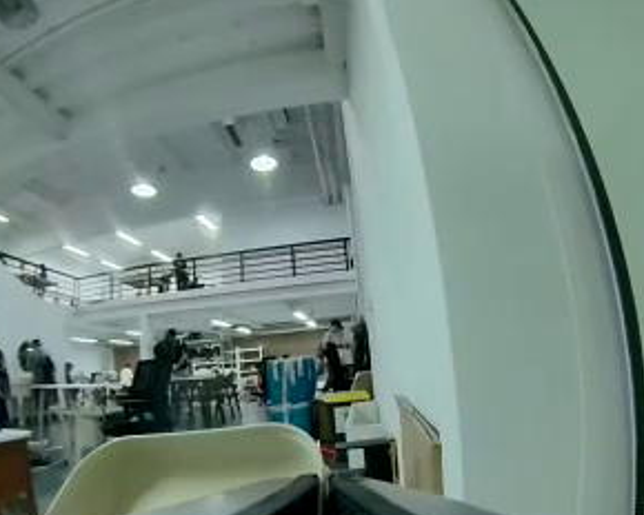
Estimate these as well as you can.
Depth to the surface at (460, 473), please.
About 30.7 cm.

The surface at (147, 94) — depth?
About 198.7 cm.

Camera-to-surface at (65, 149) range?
About 201.5 cm.

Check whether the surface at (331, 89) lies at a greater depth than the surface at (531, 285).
Yes.

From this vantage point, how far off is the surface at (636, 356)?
About 29.2 cm.

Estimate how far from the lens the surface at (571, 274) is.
About 34.9 cm.

